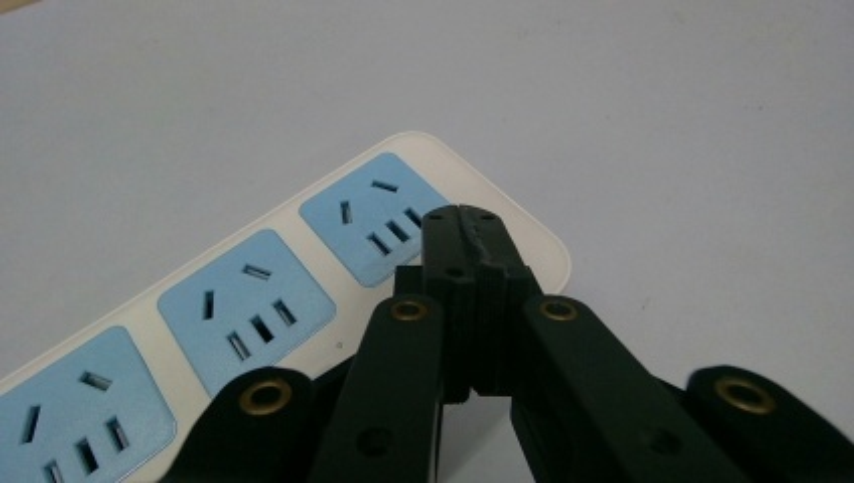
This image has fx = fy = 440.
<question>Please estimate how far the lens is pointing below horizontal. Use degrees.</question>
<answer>59°</answer>
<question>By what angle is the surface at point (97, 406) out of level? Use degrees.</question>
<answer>1°</answer>
